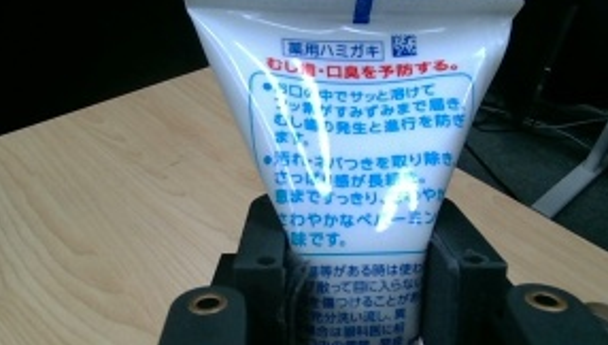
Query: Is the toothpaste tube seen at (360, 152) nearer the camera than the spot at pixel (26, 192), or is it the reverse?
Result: the toothpaste tube seen at (360, 152)
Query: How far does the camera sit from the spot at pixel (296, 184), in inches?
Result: 3.2 in
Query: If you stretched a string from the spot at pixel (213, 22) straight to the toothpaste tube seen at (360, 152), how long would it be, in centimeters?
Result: 3.4 cm
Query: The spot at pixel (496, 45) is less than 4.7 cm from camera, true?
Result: nope
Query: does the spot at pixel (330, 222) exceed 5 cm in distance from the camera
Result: yep
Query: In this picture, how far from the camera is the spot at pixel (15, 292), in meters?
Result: 0.347 m
